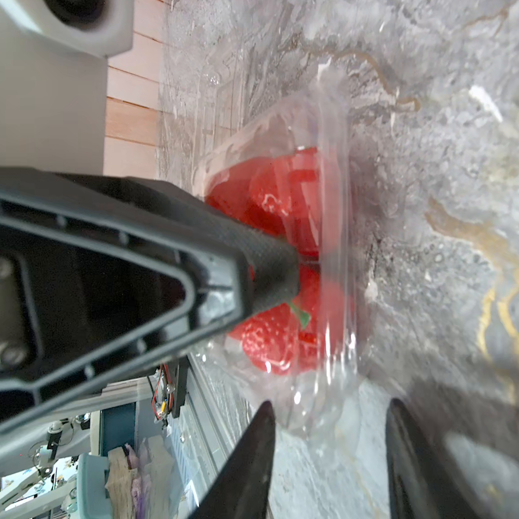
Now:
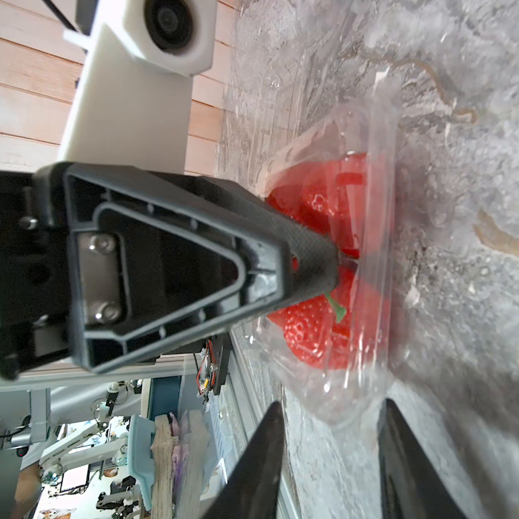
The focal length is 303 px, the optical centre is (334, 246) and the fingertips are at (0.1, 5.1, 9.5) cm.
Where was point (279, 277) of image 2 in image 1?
[236, 293]
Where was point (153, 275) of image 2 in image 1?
[71, 301]
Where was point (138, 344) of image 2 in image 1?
[56, 390]
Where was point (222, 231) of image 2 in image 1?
[161, 245]
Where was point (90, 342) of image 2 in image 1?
out of view
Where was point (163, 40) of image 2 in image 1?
[65, 11]
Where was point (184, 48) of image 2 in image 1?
[94, 22]
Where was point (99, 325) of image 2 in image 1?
out of view
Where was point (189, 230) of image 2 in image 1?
[117, 245]
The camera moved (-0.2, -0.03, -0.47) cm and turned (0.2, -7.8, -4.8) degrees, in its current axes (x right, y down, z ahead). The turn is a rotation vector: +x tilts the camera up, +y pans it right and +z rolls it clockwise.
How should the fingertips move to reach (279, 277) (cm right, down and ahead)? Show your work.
Same point in image 1: (236, 293)
Lens distortion: small
Corrected for the turn = (236, 293) rotated by (-0.2, 7.8, 4.8) degrees = (276, 286)
Shift in y = 286 - 277 = 9 px, too small to triangulate
Depth by eye: about 8.1 cm
Right of the camera = (x - centre x) * depth / focal length = (279 - 334) * 8.1 / 303 = -1.5 cm
Down from the camera = (y - centre y) * depth / focal length = (277 - 246) * 8.1 / 303 = 0.8 cm
Offset = (right, down, depth) - fingertips = (-1.5, 0.8, 8.1) - (0.1, 5.1, 9.5) = (-1.6, -4.3, -1.4) cm
If I closed now, would that point be between the fingertips? no
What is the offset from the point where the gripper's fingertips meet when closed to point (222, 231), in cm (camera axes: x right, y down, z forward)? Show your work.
Same point in image 1: (161, 245)
Lens distortion: small
Corrected for the turn = (161, 245) rotated by (-0.2, 7.8, 4.8) degrees = (213, 234)
Shift in x = 213 - 222 = -9 px, too small to triangulate
Depth by eye: about 8.8 cm
Right of the camera = (x - centre x) * depth / focal length = (222 - 334) * 8.8 / 303 = -3.3 cm
Down from the camera = (y - centre y) * depth / focal length = (231 - 246) * 8.8 / 303 = -0.4 cm
Offset = (right, down, depth) - fingertips = (-3.3, -0.4, 8.8) - (0.1, 5.1, 9.5) = (-3.4, -5.5, -0.7) cm
If I closed now, would that point be between the fingertips? no
